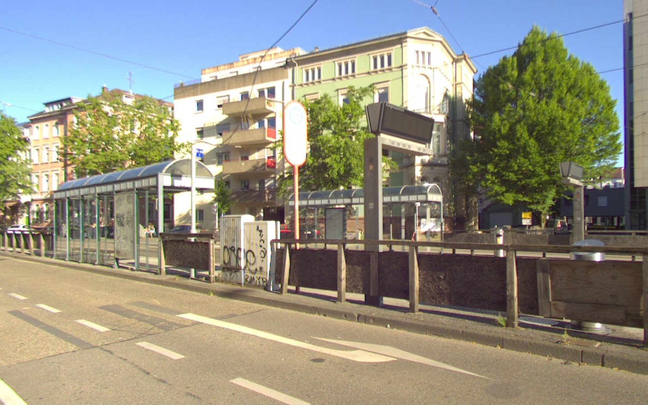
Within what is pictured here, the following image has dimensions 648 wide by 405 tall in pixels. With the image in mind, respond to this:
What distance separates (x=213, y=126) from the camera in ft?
151

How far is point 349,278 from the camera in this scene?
7.28 meters

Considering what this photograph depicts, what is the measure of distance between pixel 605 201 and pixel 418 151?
66853 millimetres

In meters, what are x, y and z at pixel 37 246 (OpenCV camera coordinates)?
(-11.91, 1.80, 19.08)

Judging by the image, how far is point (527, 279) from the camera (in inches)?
211

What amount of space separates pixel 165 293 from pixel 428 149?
6006mm

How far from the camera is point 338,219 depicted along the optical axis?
22.9 m

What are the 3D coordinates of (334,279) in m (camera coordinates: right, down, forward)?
(0.19, 1.25, 7.46)

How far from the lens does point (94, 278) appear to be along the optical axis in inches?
474

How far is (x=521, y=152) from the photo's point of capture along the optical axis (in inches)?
1107

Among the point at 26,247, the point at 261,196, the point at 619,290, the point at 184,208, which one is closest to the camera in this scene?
the point at 619,290

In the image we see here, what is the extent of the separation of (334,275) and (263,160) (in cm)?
3396

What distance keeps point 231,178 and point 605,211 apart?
52667 mm

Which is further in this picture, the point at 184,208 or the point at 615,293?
the point at 184,208

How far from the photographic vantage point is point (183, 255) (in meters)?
10.8

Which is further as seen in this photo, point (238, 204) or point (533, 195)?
point (238, 204)

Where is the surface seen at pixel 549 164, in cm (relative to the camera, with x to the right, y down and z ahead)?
(1614, -264, 3144)

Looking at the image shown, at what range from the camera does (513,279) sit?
5.33m

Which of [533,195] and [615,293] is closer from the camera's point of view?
[615,293]

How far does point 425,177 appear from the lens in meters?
34.5

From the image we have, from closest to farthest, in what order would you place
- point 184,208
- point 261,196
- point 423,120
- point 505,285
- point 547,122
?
point 505,285
point 423,120
point 547,122
point 261,196
point 184,208

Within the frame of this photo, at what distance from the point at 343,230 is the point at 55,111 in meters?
54.4

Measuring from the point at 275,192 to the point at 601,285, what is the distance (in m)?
37.7
